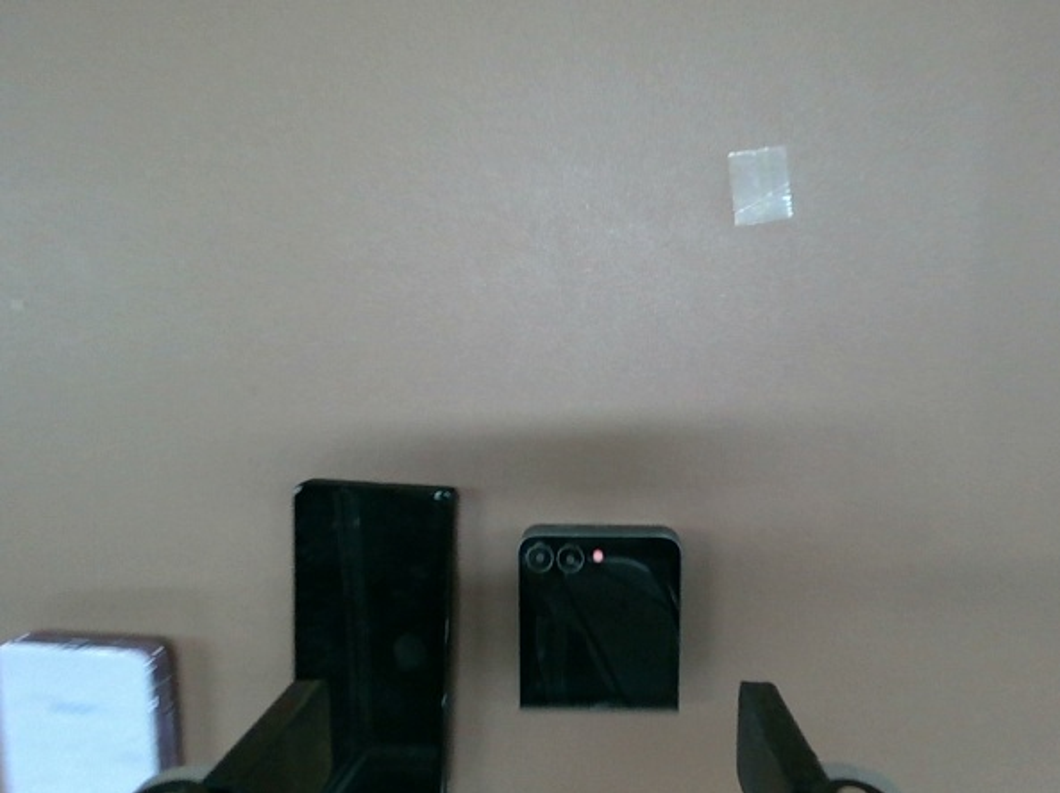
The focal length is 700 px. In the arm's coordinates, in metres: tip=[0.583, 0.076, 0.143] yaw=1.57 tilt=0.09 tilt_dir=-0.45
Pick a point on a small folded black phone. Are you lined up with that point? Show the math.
Small folded black phone: at (599, 617)
Going straight down, the gripper lands at: (567, 522)
Gap right in the picture ≈ 0.013 m
Gap up in the picture ≈ -0.039 m
Picture right, in the arm's axes = (cos(yaw), sin(yaw)) = (cos(1.57), sin(1.57)) = (0.001, 1.000)
Picture up, in the arm's axes = (-sin(yaw), cos(yaw)) = (-1.000, 0.001)
Move = gap right × picture right + gap up × picture up = 0.013 × (0.001, 1.000) + (-0.039) × (-1.000, 0.001) = (0.039, 0.013) m
Goal = tip + move = (0.583, 0.076) + (0.039, 0.013) = (0.622, 0.089) m
Length of the move = √(0.039² + 0.013²) = 0.041 m
Lined up (within 0.02 m)? 0.041 ≥ 0.02, so no
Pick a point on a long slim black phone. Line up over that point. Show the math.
Long slim black phone: at (374, 645)
Going straight down, the gripper lands at: (567, 522)
Gap right in the picture ≈ -0.089 m
Gap up in the picture ≈ -0.056 m
Picture right, in the arm's axes = (cos(yaw), sin(yaw)) = (cos(1.57), sin(1.57)) = (0.001, 1.000)
Picture up, in the arm's axes = (-sin(yaw), cos(yaw)) = (-1.000, 0.001)
Move = gap right × picture right + gap up × picture up = -0.089 × (0.001, 1.000) + (-0.056) × (-1.000, 0.001) = (0.056, -0.089) m
Goal = tip + move = (0.583, 0.076) + (0.056, -0.089) = (0.639, -0.013) m
Length of the move = √(0.056² + (-0.089)²) = 0.105 m
Lined up before moving (within 0.02 m)? 0.105 ≥ 0.02, so no
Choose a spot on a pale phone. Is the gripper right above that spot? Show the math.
Pale phone: at (84, 726)
Going straight down, the gripper lands at: (567, 522)
Gap right in the picture ≈ -0.224 m
Gap up in the picture ≈ -0.091 m
Picture right, in the arm's axes = (cos(yaw), sin(yaw)) = (cos(1.57), sin(1.57)) = (0.001, 1.000)
Picture up, in the arm's axes = (-sin(yaw), cos(yaw)) = (-1.000, 0.001)
Move = gap right × picture right + gap up × picture up = -0.224 × (0.001, 1.000) + (-0.091) × (-1.000, 0.001) = (0.091, -0.224) m
Goal = tip + move = (0.583, 0.076) + (0.091, -0.224) = (0.674, -0.148) m
Length of the move = √(0.091² + (-0.224)²) = 0.242 m
Lined up (within 0.02 m)? 0.242 ≥ 0.02, so no
